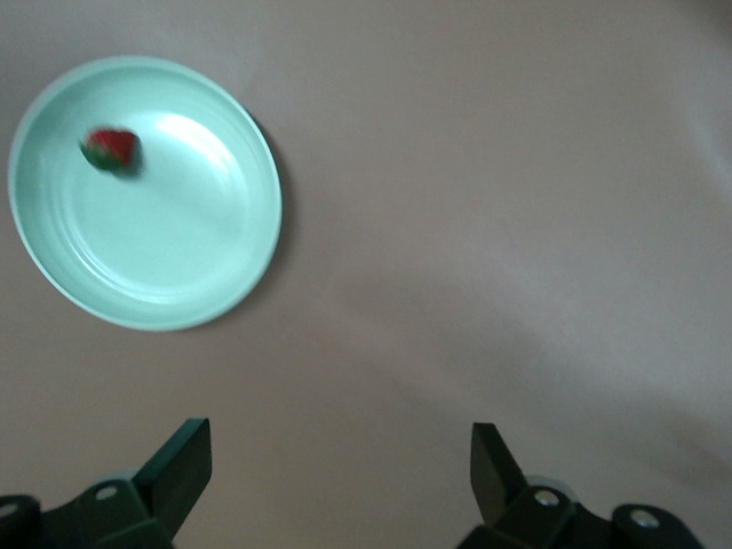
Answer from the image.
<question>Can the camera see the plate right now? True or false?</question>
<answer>true</answer>
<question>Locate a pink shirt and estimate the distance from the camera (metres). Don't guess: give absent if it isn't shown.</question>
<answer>absent</answer>
